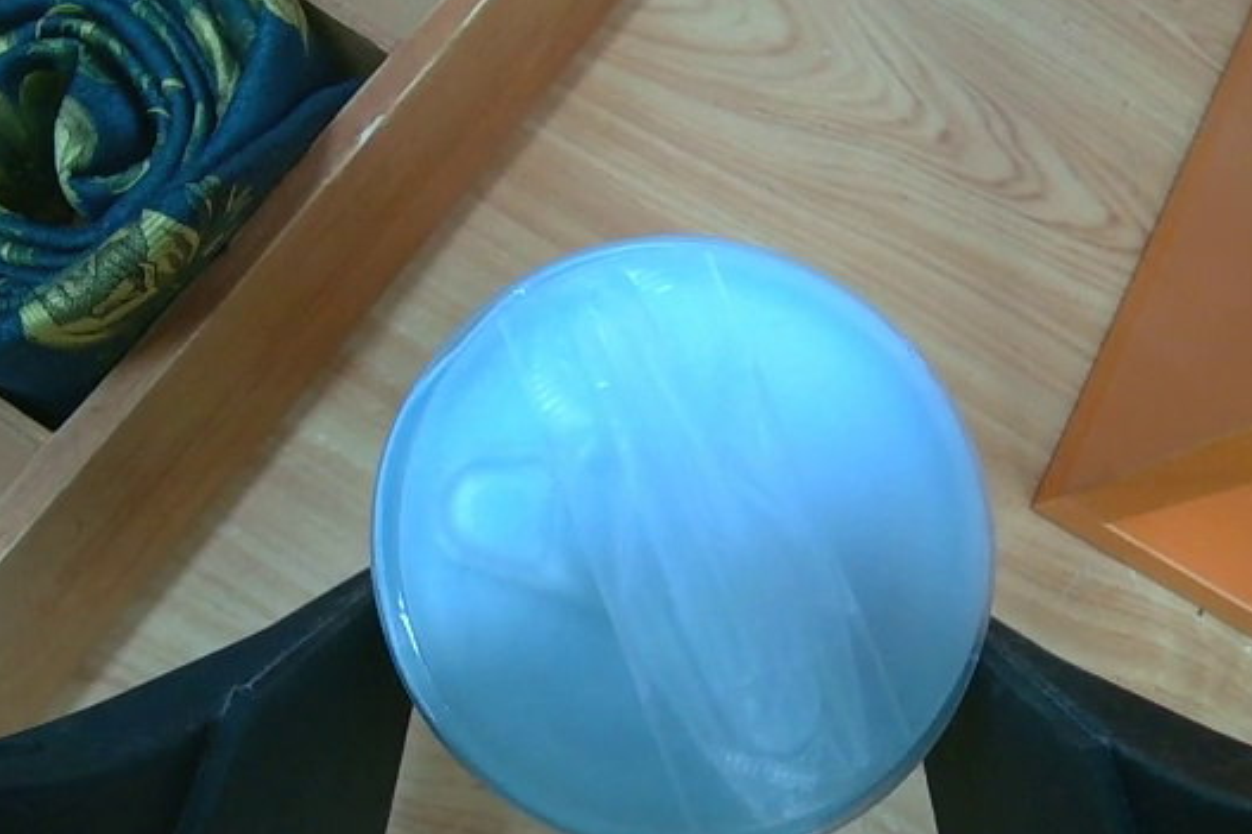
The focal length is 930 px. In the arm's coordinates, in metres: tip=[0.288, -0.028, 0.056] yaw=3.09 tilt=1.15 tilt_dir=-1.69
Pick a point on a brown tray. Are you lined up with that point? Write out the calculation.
Brown tray: pixel (462, 5)
Spot straight below the gripper: (670, 599)
Offset right in the image ≈ -0.041 m
Offset up in the image ≈ 0.100 m
Image right, in the arm's axes = (cos(yaw), sin(yaw)) = (cos(3.09), sin(3.09)) = (-0.999, 0.052)
Image up, in the arm's axes = (-sin(yaw), cos(yaw)) = (-0.052, -0.999)
Move = offset right × image right + offset up × image up = -0.041 × (-0.999, 0.052) + 0.100 × (-0.052, -0.999) = (0.036, -0.102) m
New position = tip + move = (0.288, -0.028) + (0.036, -0.102) = (0.324, -0.130) m
Length of the move = √(0.036² + (-0.102)²) = 0.108 m
Lined up (within 0.02 m)? 0.108 ≥ 0.02, so no
